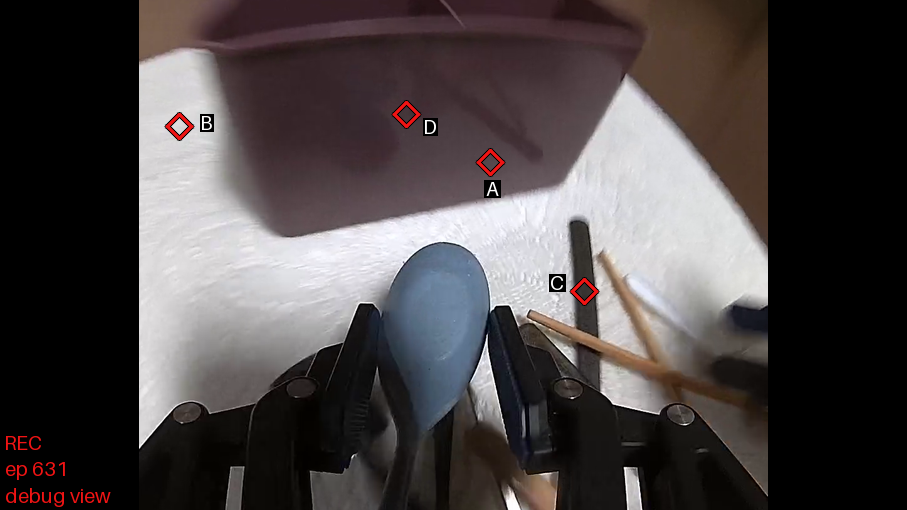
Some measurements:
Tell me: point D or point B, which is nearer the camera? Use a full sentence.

Between point B and point D, the nearer to the camera turns out to be point D.

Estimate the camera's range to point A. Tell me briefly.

Point A is at a depth of 18.4 cm.

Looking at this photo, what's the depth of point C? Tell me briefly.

The camera is separated from point C by 19.1 cm.

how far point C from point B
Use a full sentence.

The actual distance between point C and point B is close to 26.5 cm.

